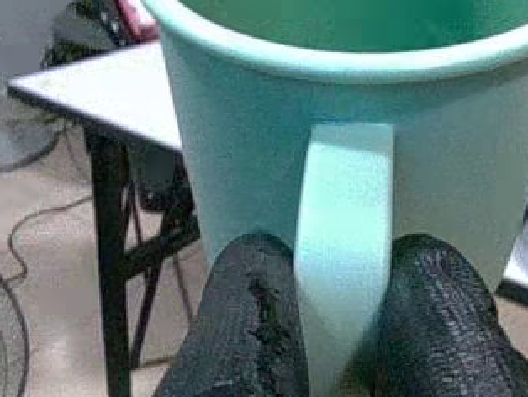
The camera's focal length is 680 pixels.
Q: What is the distance between the handle near (345,199) and the mug near (372,12), measured point to point in metres?
A: roughly 0.085 meters
Q: real length of the handle near (345,199) in metres?
A: roughly 0.036 meters
Q: As seen in the photo, which lies farther from the camera: the mug or the handle near (345,199)?
A: the mug
Q: How wide does the handle near (345,199) measure in metres?
A: roughly 0.011 meters
